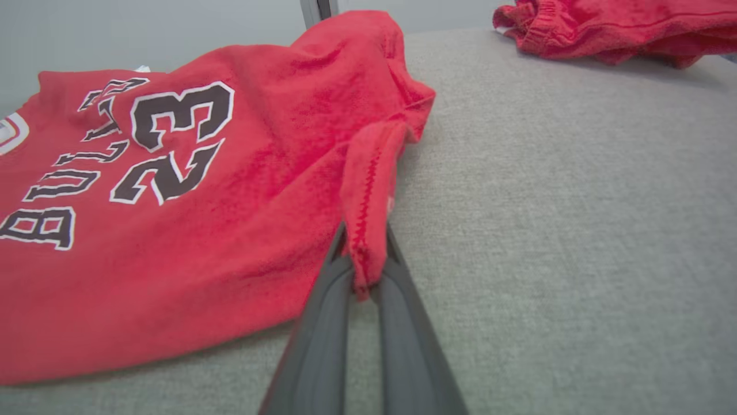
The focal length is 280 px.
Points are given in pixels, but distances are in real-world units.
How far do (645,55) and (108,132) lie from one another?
442mm

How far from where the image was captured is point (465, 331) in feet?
0.337

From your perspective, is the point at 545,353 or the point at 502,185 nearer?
the point at 545,353

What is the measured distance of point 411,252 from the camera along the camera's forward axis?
0.404 ft

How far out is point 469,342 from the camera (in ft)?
0.328

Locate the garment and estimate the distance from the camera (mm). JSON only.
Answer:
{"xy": [173, 202], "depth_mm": 135}

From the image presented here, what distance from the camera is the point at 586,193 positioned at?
0.445 feet

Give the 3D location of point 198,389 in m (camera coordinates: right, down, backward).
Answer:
(-0.060, 0.066, -0.098)

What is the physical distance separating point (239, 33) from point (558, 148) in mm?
721

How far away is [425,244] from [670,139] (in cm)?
16.3

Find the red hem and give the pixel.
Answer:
(371,185)

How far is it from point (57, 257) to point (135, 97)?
0.116 meters

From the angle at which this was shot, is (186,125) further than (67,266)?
Yes

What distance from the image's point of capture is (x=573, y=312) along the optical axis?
0.103m

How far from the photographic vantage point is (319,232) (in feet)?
0.384

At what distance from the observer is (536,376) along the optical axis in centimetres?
9.2

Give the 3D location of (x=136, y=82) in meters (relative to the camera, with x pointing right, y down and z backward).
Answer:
(-0.171, -0.092, -0.204)

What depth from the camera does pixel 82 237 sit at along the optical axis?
5.59 inches

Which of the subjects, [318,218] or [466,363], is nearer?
[466,363]
